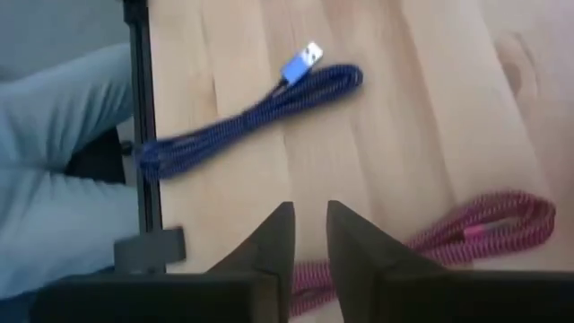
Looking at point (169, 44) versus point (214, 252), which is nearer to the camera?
point (214, 252)

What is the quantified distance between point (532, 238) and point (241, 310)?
169mm

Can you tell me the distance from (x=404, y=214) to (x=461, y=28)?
122 mm

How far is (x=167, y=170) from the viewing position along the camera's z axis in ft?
0.70

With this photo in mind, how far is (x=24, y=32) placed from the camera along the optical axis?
69.73 inches

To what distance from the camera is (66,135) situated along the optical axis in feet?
1.83

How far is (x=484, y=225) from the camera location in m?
0.15

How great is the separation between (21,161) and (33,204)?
0.09 metres

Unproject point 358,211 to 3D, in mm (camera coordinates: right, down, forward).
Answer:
(45, 29, 178)

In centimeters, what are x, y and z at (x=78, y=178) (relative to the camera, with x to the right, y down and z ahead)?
(-39.8, 2.8, 55.7)

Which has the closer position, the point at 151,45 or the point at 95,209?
the point at 151,45

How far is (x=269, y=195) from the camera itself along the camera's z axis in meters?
0.20

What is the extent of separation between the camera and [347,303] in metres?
0.08

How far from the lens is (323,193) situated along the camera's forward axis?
0.19 metres

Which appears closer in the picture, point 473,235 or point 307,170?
point 473,235

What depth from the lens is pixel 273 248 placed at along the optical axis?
0.224ft

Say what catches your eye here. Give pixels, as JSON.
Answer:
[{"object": "maroon cable", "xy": [484, 223]}]

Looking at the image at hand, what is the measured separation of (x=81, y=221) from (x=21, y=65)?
1864 millimetres
